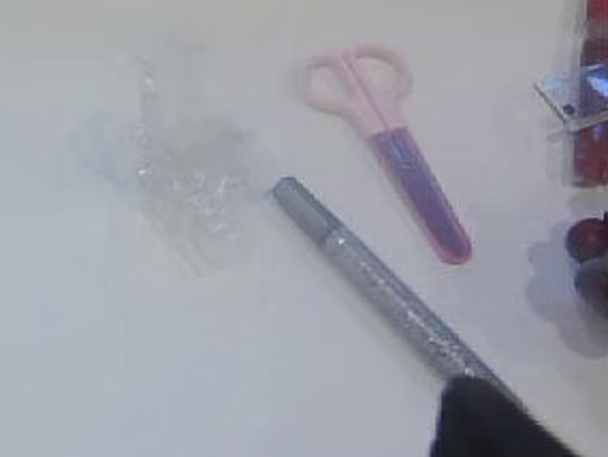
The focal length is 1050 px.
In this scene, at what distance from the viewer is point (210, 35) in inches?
19.70

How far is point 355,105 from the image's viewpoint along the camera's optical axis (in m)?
0.48

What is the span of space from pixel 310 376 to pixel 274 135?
0.12 meters

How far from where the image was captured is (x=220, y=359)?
39.8 centimetres

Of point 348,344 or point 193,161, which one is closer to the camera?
point 348,344

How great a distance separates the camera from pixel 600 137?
46.9cm

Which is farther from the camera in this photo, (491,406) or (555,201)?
(555,201)

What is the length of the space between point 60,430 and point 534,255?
0.661ft

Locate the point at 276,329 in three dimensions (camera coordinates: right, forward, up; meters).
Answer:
(-0.011, 0.408, -0.039)

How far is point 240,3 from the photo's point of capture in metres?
0.52

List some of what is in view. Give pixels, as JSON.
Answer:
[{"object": "crumpled clear plastic sheet", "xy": [176, 152]}]

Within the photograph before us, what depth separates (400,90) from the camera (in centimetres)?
48.6

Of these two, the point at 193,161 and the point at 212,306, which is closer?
the point at 212,306

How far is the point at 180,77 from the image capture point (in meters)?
0.48

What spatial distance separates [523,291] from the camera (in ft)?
1.41

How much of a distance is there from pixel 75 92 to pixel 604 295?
9.41 inches

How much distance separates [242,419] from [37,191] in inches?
5.25

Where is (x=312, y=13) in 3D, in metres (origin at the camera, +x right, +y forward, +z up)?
(0.004, 0.515, 0.105)
